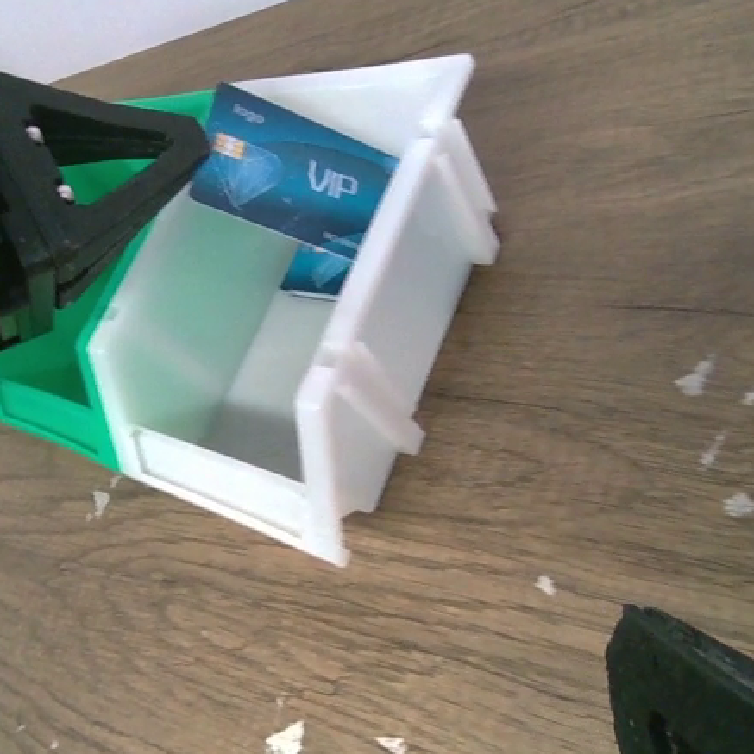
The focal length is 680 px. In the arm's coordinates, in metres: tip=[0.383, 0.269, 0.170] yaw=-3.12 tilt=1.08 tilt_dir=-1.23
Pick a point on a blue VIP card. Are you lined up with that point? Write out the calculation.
Blue VIP card: at (285, 173)
Where the gripper would land if lowered straight down: (547, 739)
Gap right in the image: about -0.040 m
Gap up in the image: about 0.191 m
Image right, in the arm's axes = (cos(yaw), sin(yaw)) = (cos(-3.12), sin(-3.12)) = (-1.000, -0.022)
Image up, in the arm's axes = (-sin(yaw), cos(yaw)) = (0.022, -1.000)
Move = gap right * image right + gap up * image up = -0.040 * (-1.000, -0.022) + 0.191 * (0.022, -1.000) = (0.044, -0.190) m
Target = tip + move = (0.383, 0.269) + (0.044, -0.190) = (0.427, 0.079) m
Distance to move = sqrt(0.044^2 + (-0.190)^2) = 0.195 m
Lined up (within 0.02 m)? 0.195 >= 0.02, so no
